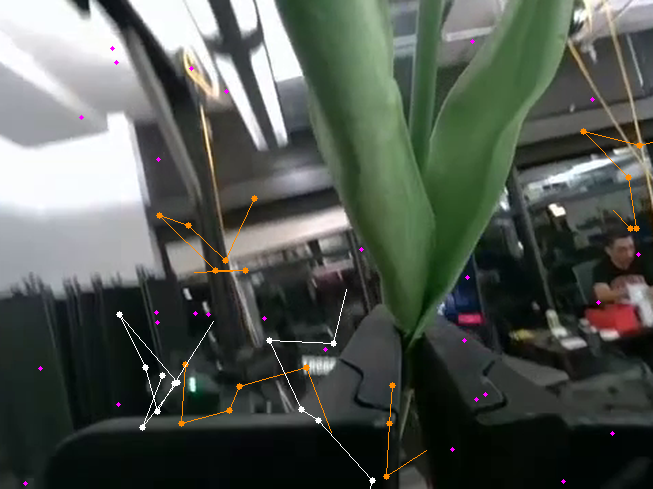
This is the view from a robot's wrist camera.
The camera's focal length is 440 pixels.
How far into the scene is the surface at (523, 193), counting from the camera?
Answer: 385 centimeters
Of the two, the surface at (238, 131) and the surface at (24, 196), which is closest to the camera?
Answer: the surface at (24, 196)
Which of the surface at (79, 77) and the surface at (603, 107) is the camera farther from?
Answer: the surface at (603, 107)
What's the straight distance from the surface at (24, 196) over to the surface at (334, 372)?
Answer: 335 centimeters
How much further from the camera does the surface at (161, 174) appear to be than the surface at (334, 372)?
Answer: 348 centimeters
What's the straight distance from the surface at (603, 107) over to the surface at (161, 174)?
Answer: 385 centimeters
